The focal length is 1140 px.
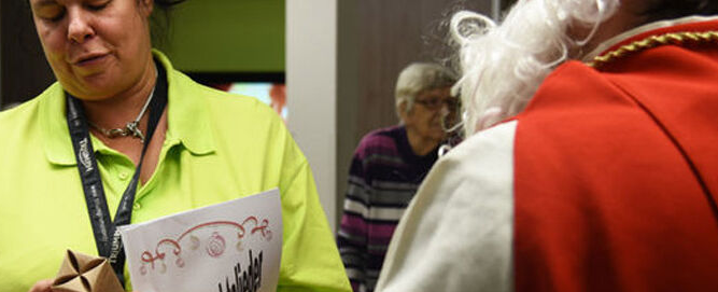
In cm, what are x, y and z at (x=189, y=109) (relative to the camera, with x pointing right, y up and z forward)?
(-23, 5, 157)

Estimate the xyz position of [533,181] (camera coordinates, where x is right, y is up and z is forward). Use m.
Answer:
(0.12, -0.03, 0.83)

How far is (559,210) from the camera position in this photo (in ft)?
2.69

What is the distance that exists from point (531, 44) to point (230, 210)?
522 millimetres

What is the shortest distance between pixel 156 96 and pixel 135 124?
0.19 ft

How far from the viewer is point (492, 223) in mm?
829

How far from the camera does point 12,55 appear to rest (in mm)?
10709

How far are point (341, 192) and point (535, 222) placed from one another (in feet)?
14.4

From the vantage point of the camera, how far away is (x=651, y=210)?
827mm

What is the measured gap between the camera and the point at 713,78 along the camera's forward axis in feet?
2.98

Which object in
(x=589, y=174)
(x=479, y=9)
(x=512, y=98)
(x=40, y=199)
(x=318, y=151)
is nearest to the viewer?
(x=589, y=174)

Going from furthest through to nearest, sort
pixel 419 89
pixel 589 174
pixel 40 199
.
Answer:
pixel 419 89 → pixel 40 199 → pixel 589 174

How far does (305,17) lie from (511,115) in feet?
13.5

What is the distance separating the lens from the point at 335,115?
5.05 metres

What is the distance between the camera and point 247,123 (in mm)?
1596

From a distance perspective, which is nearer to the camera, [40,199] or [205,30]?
[40,199]

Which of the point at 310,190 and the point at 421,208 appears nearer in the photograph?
the point at 421,208

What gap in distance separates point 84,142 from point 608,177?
868 mm

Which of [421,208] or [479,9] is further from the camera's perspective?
[479,9]

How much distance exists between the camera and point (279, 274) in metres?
1.51

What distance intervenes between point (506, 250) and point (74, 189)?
0.80 m

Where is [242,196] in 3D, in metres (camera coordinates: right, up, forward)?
(-0.15, -0.07, 1.51)

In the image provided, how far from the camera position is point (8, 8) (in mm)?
10616
